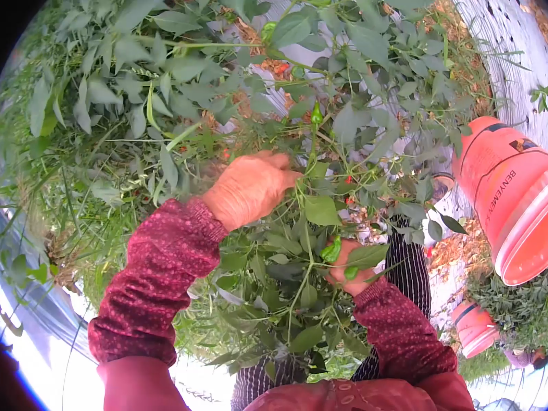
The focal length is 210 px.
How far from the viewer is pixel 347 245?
12.50 inches

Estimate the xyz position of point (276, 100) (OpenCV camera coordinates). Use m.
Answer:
(0.001, -0.264, 0.484)

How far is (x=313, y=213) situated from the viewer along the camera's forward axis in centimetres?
21.6

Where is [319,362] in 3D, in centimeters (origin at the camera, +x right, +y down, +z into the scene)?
(8.9, 33.7, 35.4)

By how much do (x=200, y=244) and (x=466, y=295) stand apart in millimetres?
1591

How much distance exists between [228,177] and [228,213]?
0.045m

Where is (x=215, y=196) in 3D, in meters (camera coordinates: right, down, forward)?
(-0.066, -0.010, 0.232)

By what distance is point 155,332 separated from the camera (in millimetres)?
163

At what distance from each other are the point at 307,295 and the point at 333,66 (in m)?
0.360

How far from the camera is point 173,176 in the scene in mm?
225

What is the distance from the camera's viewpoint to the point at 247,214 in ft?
0.775

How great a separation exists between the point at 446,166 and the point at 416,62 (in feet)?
1.198

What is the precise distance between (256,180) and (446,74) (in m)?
0.554

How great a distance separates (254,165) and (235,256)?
0.178m

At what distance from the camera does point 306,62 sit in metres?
0.393

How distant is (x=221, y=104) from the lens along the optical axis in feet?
0.786

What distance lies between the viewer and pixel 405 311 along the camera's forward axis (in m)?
0.221

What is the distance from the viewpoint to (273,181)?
24.1 centimetres
